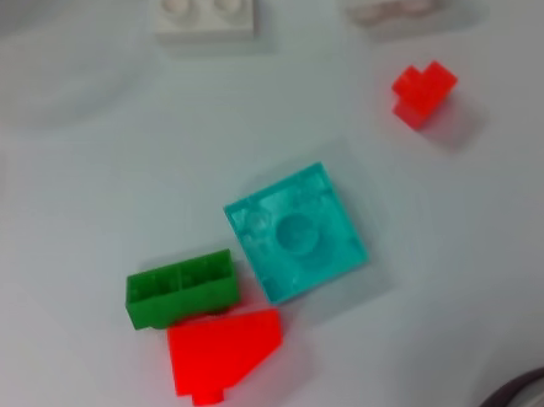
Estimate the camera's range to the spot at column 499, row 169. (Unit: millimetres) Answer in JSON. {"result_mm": 236}
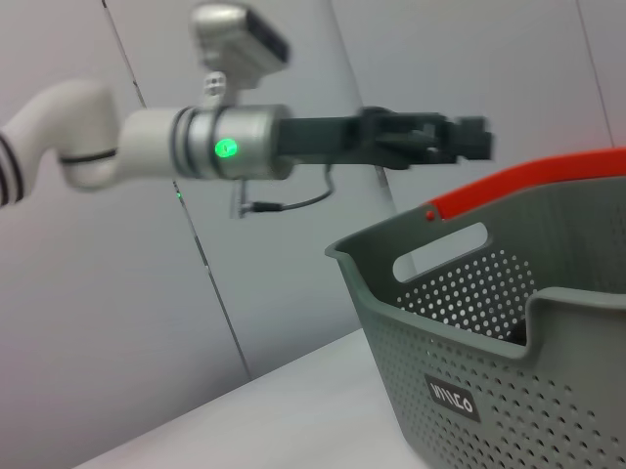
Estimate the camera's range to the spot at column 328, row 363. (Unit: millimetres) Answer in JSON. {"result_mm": 804}
